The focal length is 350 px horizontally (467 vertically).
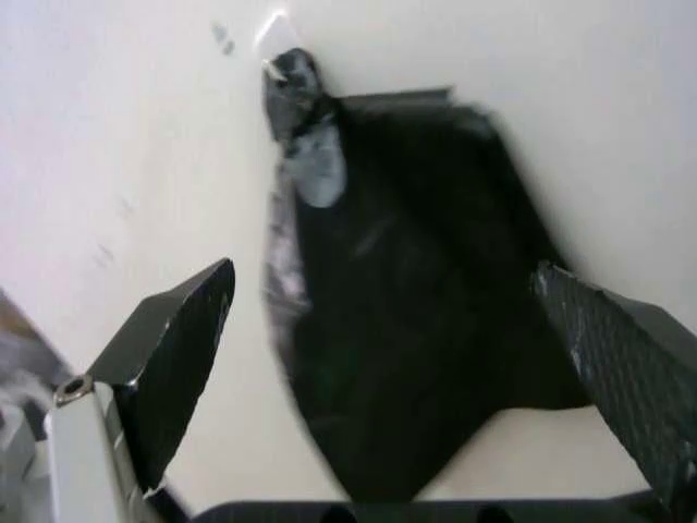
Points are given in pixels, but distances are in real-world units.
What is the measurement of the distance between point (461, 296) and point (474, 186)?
3.86 inches

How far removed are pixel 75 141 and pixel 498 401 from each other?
2.152 feet

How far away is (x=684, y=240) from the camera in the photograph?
1.065 ft

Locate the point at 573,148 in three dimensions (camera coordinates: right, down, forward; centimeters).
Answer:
(21.6, -8.2, 32.8)

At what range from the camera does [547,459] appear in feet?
1.511

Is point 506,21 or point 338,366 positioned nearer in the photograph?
point 506,21

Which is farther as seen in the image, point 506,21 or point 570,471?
point 570,471

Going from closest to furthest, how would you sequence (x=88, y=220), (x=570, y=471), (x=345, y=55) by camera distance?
(x=345, y=55) < (x=570, y=471) < (x=88, y=220)

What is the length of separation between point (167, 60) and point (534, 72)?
16.17 inches

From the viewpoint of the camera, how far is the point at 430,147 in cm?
32.9

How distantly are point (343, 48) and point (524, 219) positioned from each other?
0.714ft

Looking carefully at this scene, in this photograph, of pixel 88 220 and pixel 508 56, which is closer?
pixel 508 56

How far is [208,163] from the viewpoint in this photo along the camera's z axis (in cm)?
46.7

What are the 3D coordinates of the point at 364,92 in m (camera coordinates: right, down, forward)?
(0.022, -0.137, 0.371)

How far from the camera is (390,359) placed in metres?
0.408

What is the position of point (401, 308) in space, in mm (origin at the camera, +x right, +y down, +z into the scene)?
(66, 37, 406)

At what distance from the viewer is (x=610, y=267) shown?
354mm

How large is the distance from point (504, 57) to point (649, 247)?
0.198 m

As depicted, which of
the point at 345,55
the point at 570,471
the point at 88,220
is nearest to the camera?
the point at 345,55

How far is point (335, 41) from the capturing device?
14.27 inches

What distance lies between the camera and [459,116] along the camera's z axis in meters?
0.322

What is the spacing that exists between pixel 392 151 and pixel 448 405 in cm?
25.3

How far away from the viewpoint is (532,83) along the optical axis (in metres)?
0.321
